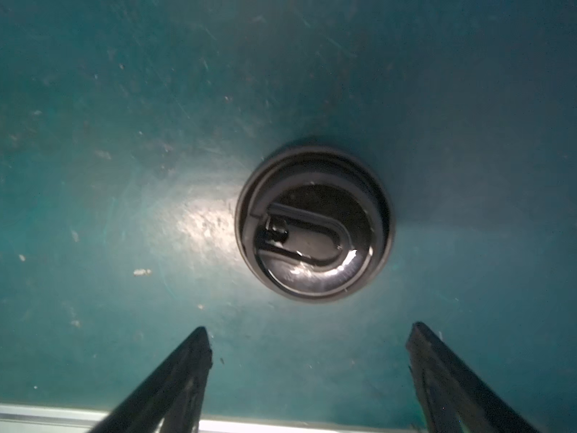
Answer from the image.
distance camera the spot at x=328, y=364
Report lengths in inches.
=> 6.8 in.
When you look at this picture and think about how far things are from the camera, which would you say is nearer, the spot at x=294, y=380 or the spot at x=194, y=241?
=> The spot at x=194, y=241.
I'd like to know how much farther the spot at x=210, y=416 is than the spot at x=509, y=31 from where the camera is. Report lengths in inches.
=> 3.7 in.
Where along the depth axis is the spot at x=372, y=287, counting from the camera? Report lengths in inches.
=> 5.9 in.
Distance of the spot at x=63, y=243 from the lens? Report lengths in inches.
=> 6.3 in.
